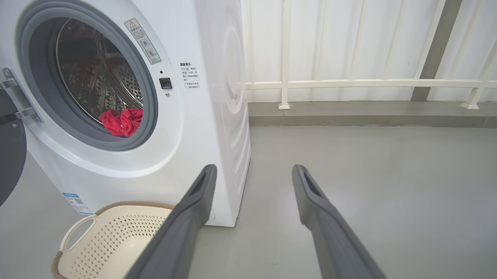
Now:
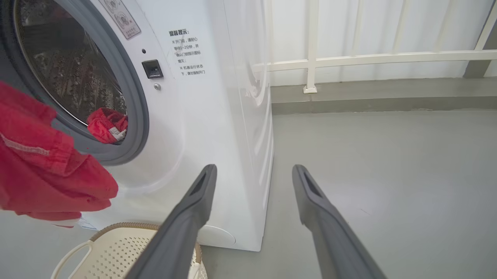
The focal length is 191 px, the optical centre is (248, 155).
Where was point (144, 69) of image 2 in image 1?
[160, 83]
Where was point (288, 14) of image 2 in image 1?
[266, 44]
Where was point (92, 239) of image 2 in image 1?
[96, 214]
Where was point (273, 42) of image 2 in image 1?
[254, 66]
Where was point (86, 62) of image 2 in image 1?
[96, 73]
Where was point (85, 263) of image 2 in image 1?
[89, 233]
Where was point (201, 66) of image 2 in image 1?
[197, 83]
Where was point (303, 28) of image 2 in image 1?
[278, 55]
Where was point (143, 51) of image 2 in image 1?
[161, 72]
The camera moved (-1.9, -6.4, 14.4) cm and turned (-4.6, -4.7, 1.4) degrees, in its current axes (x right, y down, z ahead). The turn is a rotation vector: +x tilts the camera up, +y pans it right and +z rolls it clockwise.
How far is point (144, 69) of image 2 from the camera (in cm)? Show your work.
Same point in image 1: (160, 83)
Lens distortion: small
Corrected for the turn = (160, 83) rotated by (4.6, 4.7, -1.4) degrees = (174, 70)
Disparity in x = 174 - 144 = 30 px
Pixels from centre = 174 - 248 = -74 px
Depth = (focal length * move right - pixels from centre * move ahead) / disparity = (191 * (-1.9) - (-74) * 14.4) / 30 = (-362.9 - (-1065.6)) / 30 = 702.7 / 30 = 23.4 cm
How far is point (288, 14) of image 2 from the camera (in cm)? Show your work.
Same point in image 1: (266, 44)
Lens distortion: small
Corrected for the turn = (266, 44) rotated by (4.6, 4.7, -1.4) degrees = (280, 20)
Disparity in x = 280 - 288 = -8 px, too small to triangulate
Depth by eye: about 99.8 cm
